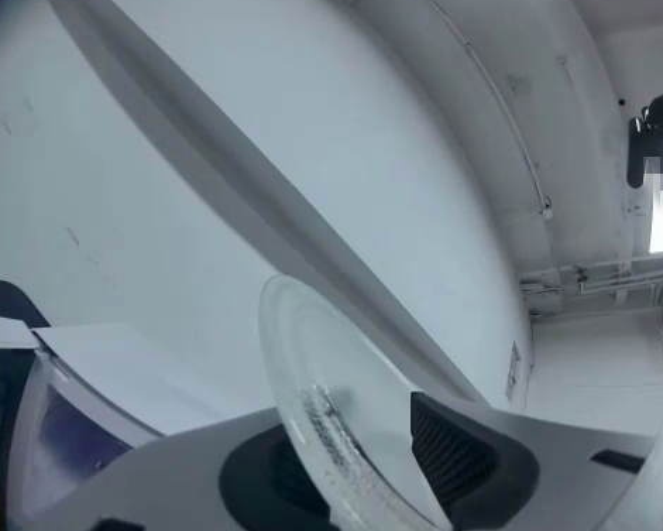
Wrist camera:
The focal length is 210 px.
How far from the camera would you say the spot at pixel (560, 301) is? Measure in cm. 165.1
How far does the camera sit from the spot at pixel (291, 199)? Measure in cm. 65.7
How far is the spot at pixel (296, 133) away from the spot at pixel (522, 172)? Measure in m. 1.863
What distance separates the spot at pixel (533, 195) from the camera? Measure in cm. 134.2
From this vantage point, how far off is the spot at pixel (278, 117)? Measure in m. 0.625
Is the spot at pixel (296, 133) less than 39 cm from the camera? No.
